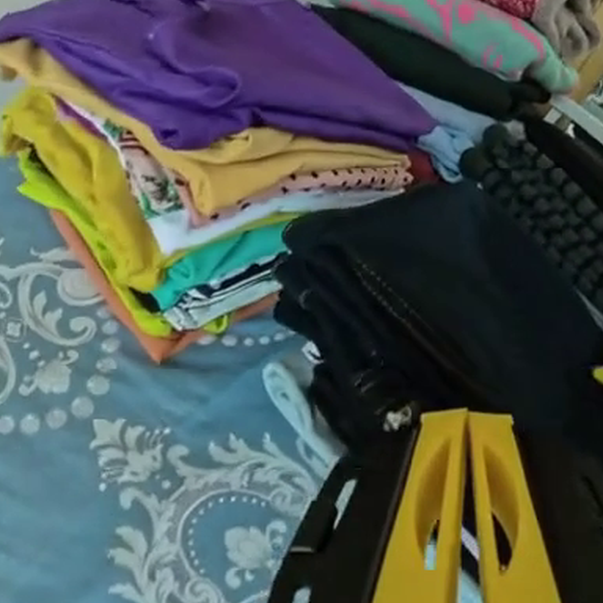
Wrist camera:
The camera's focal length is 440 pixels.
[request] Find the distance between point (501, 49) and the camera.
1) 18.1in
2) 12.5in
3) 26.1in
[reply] 3
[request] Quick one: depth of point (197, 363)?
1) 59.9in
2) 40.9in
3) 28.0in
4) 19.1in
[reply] 4
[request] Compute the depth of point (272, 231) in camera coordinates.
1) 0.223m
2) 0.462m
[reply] 2
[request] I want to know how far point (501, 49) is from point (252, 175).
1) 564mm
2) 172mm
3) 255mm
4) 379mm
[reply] 1
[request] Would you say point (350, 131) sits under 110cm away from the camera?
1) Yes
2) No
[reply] 1
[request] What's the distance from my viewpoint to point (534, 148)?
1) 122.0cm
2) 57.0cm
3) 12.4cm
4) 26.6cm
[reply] 2
